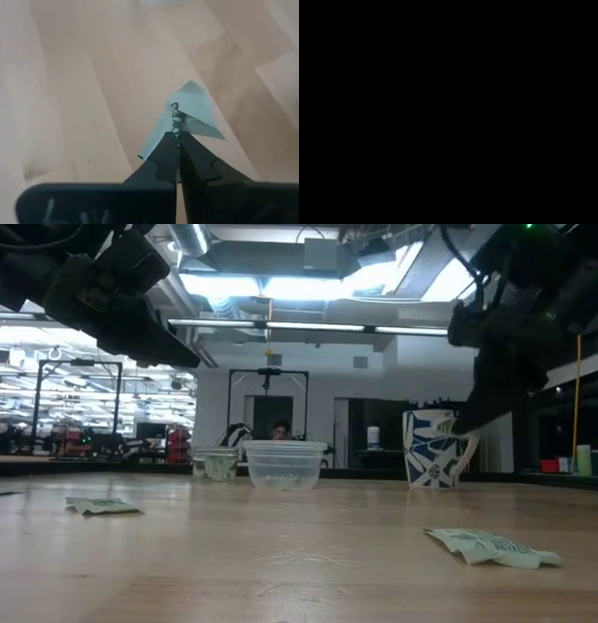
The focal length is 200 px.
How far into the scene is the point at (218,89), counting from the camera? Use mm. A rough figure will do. Close to 196 mm.
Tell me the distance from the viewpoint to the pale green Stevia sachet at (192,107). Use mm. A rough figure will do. Looks like 116 mm.
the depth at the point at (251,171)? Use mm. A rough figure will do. That's 169 mm.
